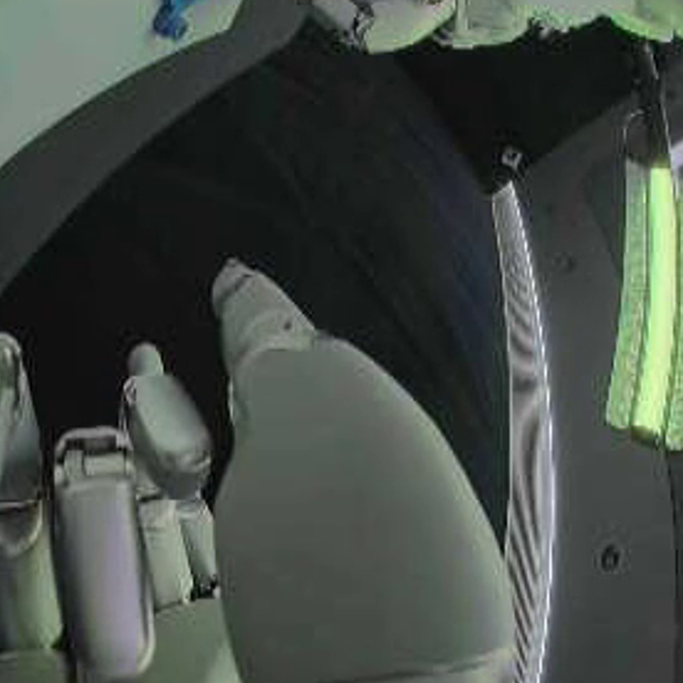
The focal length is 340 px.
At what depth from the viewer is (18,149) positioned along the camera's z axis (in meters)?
0.12

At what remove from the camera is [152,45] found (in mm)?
209

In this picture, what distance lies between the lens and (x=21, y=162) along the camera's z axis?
13.2 cm

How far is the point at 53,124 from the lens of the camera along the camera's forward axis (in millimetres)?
146

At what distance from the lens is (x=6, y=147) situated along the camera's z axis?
0.11m

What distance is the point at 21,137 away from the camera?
122 millimetres

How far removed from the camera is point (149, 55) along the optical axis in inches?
8.50
